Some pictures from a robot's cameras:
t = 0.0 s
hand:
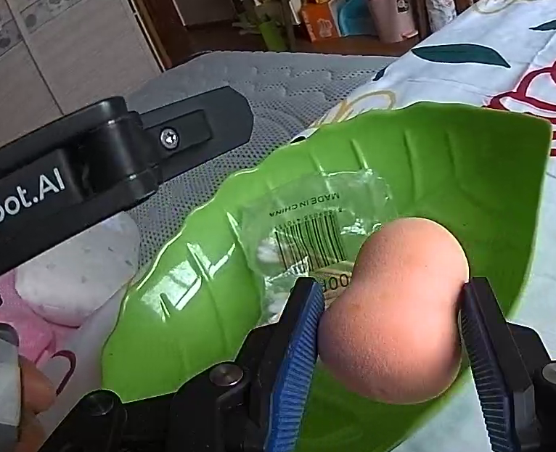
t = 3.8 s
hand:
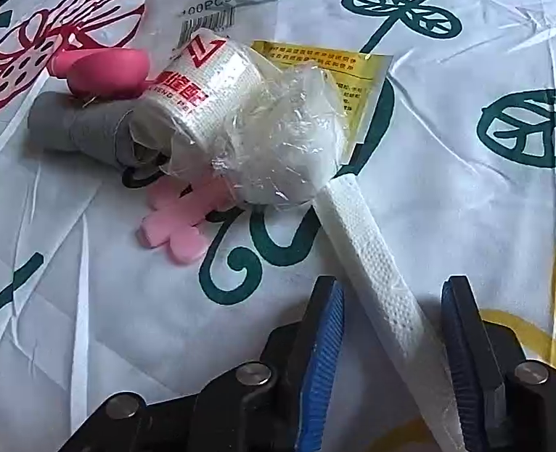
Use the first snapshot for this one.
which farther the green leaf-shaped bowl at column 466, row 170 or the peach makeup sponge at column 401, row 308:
the green leaf-shaped bowl
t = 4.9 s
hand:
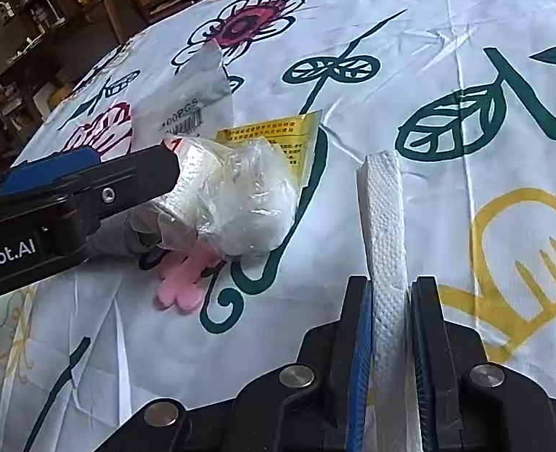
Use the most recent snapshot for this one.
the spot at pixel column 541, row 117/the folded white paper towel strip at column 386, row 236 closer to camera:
the folded white paper towel strip at column 386, row 236
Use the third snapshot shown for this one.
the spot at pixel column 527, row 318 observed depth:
11.7 cm
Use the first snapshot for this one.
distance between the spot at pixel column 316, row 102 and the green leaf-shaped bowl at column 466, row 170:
93.9 cm
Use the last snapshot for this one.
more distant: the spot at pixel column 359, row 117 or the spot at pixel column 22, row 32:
the spot at pixel column 22, row 32
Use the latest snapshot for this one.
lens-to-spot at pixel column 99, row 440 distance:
17.3 cm
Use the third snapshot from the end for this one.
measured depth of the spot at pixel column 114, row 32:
289.1 cm
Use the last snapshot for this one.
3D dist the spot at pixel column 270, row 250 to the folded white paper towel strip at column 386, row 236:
7.3 cm
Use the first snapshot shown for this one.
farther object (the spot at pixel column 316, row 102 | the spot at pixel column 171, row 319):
the spot at pixel column 316, row 102
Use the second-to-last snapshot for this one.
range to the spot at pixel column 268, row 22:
22.0 cm
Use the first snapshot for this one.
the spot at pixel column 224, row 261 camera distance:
24.9 cm
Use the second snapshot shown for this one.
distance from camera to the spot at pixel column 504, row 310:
11.5 cm
